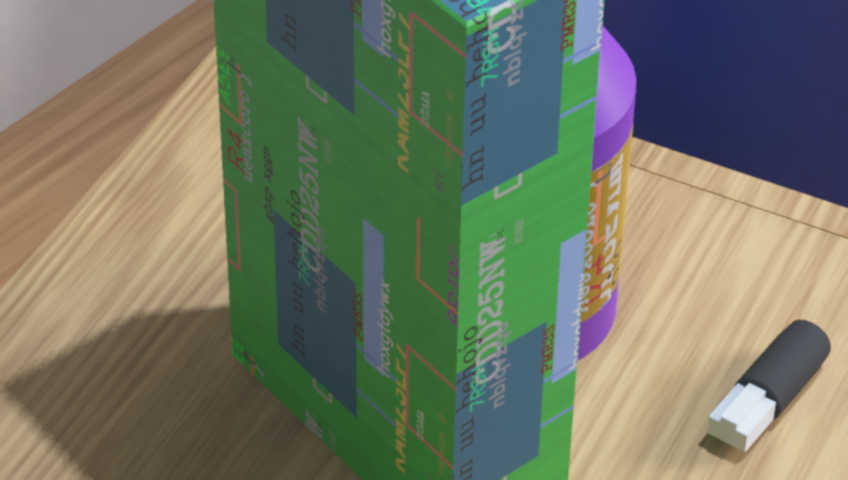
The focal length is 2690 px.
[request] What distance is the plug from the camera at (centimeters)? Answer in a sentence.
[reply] It's roughly 71.0 centimetres from the lens.
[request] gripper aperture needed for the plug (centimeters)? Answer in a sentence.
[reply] My estimate is 1.4 centimetres.
